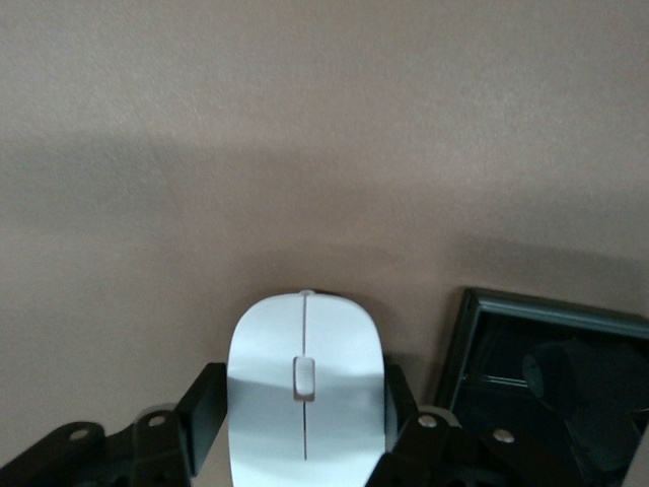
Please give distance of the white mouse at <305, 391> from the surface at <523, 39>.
around 0.137 m

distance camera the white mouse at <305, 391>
around 0.133 m

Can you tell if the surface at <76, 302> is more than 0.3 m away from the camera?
no

